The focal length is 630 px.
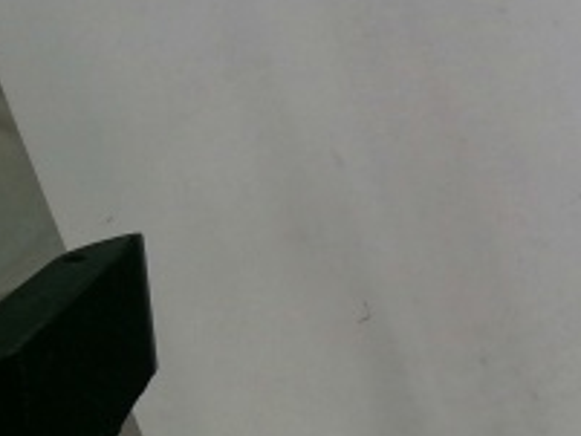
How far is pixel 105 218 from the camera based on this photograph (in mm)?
257

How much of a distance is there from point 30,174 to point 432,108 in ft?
0.847

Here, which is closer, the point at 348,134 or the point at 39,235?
the point at 348,134

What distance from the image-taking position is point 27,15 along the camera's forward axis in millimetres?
260

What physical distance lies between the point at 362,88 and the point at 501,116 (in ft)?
0.194

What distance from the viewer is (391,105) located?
10.05 inches

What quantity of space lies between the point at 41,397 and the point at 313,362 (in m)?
0.188

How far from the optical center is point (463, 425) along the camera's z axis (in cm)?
25.2

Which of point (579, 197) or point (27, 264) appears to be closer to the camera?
point (579, 197)

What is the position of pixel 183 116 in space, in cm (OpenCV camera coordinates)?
(-4.2, -4.0, 25.7)

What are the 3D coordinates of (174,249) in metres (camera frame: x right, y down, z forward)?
(-0.045, 0.013, 0.257)

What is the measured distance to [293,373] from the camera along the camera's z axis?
25.5 cm

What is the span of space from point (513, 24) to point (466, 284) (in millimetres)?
111

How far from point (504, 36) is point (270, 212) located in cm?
12.2

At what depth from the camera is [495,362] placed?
253 mm

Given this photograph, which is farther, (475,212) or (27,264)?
(27,264)

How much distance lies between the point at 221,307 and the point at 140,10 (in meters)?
0.123

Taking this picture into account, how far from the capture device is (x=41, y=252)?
0.421 metres

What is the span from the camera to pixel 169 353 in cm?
25.6

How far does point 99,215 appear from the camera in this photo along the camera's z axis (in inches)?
10.14

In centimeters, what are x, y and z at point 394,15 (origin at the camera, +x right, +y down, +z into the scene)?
(4.3, -8.3, 25.6)
